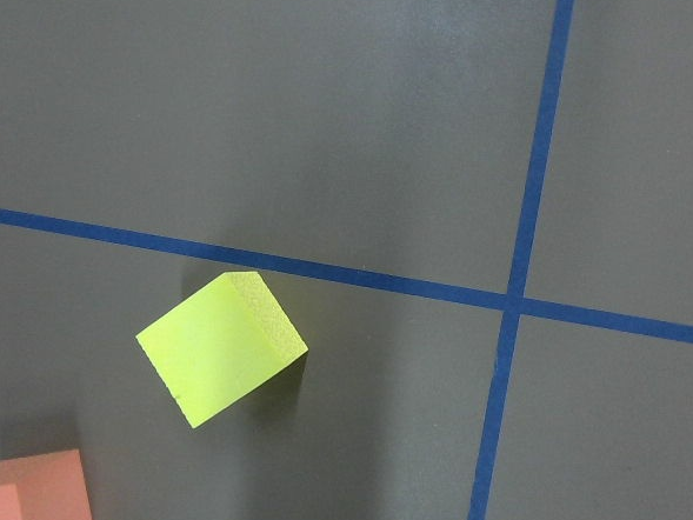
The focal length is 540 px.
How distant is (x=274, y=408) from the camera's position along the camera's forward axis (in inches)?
13.70

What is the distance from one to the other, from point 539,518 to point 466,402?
0.263ft

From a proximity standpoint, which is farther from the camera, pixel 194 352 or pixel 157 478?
pixel 157 478

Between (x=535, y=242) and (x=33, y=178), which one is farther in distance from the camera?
(x=33, y=178)

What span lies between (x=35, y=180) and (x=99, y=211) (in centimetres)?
5.2

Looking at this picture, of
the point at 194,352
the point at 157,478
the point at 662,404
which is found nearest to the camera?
the point at 194,352

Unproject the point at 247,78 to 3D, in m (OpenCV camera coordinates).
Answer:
(-0.064, -0.118, 0.350)

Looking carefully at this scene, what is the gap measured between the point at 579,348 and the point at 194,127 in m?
0.278

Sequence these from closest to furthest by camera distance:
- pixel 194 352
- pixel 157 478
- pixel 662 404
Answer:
pixel 194 352 → pixel 662 404 → pixel 157 478

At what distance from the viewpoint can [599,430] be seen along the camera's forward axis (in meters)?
0.324

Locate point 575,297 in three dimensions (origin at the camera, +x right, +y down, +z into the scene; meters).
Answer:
(0.137, 0.022, 0.326)

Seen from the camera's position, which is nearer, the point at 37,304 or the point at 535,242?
the point at 535,242

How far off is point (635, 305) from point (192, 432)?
0.286m

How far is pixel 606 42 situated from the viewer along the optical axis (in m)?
0.324

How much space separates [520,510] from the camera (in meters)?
0.330

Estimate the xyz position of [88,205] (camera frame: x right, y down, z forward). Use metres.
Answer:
(-0.174, -0.037, 0.363)

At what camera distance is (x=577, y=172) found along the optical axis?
1.069ft

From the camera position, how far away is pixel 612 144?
1.061 ft

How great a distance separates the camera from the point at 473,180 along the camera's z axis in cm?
33.3

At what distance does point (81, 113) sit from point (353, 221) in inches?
7.89

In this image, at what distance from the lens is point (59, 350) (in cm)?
36.6

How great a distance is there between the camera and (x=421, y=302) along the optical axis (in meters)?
0.337

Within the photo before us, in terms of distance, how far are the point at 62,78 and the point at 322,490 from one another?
325 millimetres
